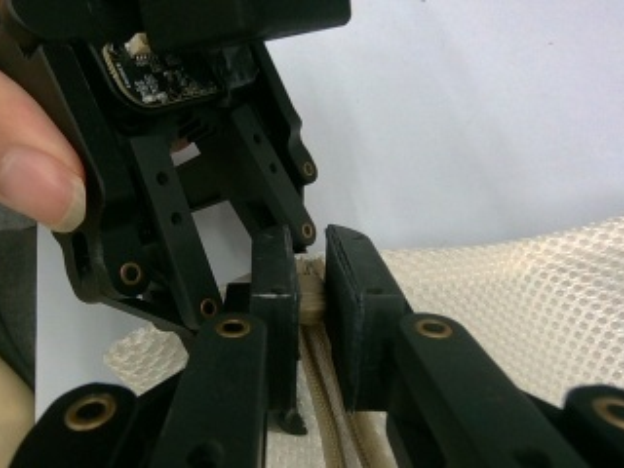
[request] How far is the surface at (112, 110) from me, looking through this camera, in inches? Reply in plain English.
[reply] Measured from the camera, the surface at (112, 110) is 3.8 inches away.
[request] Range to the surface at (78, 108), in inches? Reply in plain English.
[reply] The surface at (78, 108) lies at roughly 3.5 inches from the camera.
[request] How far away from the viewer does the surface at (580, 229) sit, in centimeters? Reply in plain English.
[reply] Seen from the camera, the surface at (580, 229) lies at a depth of 16.0 centimeters.
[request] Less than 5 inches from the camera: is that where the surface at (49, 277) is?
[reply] No
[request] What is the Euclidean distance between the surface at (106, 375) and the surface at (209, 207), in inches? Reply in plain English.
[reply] The vector from the surface at (106, 375) to the surface at (209, 207) has a length of 3.1 inches.
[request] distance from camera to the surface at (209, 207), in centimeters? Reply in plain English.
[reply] The surface at (209, 207) is at a depth of 18.0 centimeters.
